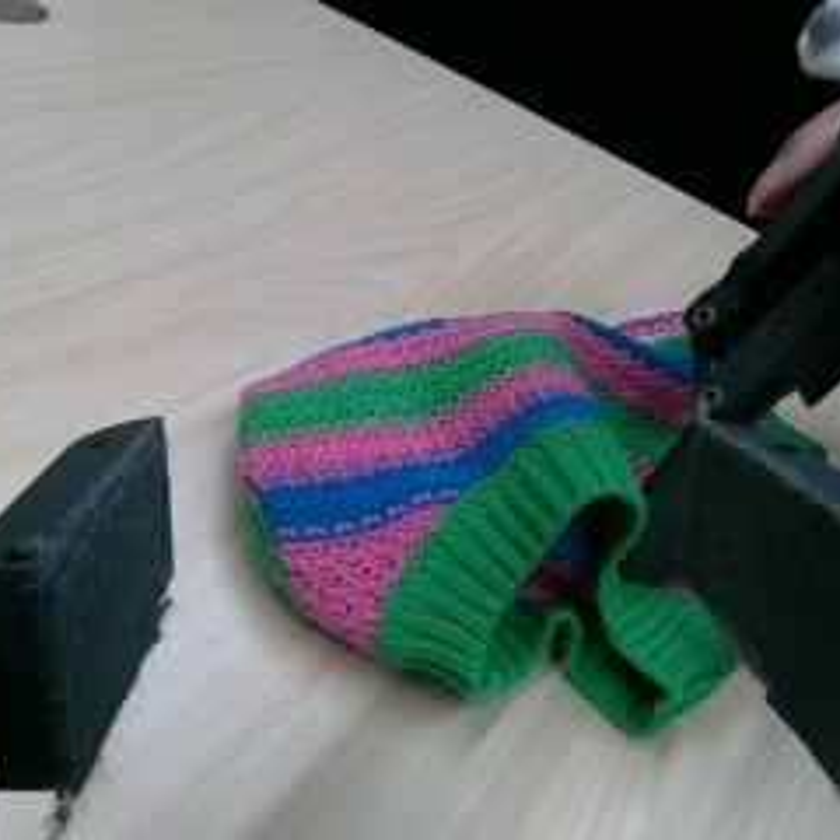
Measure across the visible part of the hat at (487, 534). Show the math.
Actual size: about 8.5 cm
Edge pixels: (268, 567), (642, 512)
Size in pixels = sqrt((642 - 268)^2 + (567 - 512)^2) = 378 px
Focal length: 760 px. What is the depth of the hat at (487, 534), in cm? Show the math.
Distance from the camera = focal length * actual size / size in pixels = 760 * 8.5 / 378 = 17.1 cm
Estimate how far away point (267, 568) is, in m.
0.179
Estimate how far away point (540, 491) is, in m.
0.166
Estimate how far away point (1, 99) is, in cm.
32.3
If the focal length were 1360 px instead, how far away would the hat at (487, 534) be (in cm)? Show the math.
Distance from the camera = focal length * actual size / size in pixels = 1360 * 8.5 / 378 = 30.6 cm
